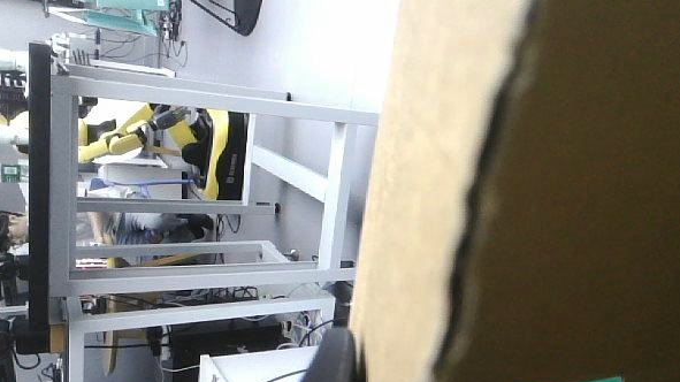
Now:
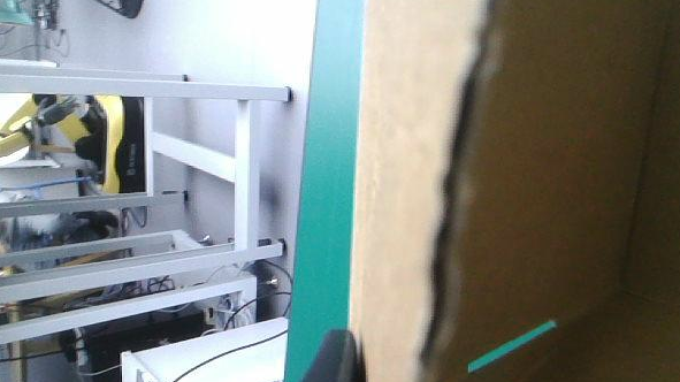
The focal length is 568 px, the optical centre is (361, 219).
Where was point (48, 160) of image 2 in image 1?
[158, 160]
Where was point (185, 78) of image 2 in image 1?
[288, 97]
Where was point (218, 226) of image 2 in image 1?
[305, 243]
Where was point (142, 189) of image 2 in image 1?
[238, 197]
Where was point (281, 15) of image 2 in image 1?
[387, 42]
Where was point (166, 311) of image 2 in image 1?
[247, 319]
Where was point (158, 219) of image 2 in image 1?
[249, 228]
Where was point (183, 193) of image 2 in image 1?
[275, 206]
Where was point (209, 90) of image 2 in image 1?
[308, 111]
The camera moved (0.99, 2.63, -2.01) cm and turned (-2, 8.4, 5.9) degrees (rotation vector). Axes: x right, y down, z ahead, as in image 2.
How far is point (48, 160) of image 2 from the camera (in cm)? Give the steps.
Same point in image 1: (158, 160)
Lens distortion: small
With the camera's turn undone = (158, 160) rotated by (2, -8.4, -5.9) degrees = (51, 162)
Disparity in x = 51 − 48 = 3 px, too small to triangulate
Depth by eye ≈ 342.3 cm
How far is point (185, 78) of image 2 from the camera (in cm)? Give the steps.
Same point in image 1: (288, 97)
Lens distortion: small
With the camera's turn undone = (288, 97) rotated by (2, -8.4, -5.9) degrees = (186, 85)
Disparity in y = 85 − 78 = 7 px, too small to triangulate
Depth by eye ≈ 278.0 cm
